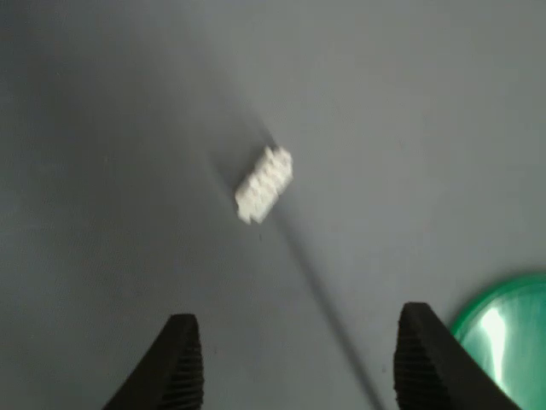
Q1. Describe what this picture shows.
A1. A small white ridged block lies on a grey surface, with two dark gripper fingers at the bottom edge and part of a shiny green round object in the lower right corner.

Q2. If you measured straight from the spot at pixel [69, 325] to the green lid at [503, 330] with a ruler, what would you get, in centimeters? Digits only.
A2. 19.6

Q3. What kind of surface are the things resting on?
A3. They are on a plain, smooth grey surface with some shadows across it.

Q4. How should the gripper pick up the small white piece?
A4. Line the fingers up across its narrow sides and close them gently, since it is small and could slip.

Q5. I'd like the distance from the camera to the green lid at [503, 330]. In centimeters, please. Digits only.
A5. 24.2

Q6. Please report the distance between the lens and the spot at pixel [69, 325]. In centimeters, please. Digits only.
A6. 22.8

